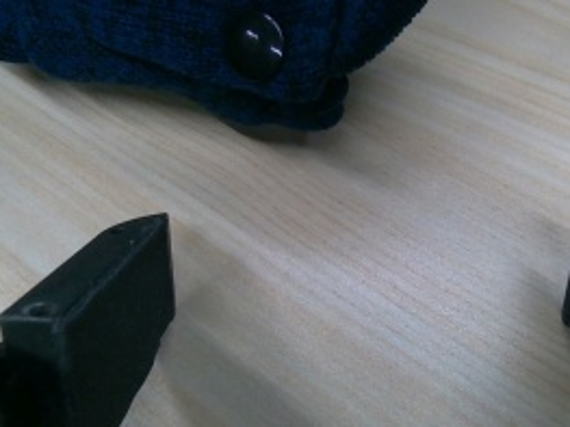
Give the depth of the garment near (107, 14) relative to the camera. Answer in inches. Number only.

4.2

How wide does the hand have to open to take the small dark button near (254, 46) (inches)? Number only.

0.5

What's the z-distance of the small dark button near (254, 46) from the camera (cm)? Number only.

9.9

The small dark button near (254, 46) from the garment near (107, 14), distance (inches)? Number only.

1.4

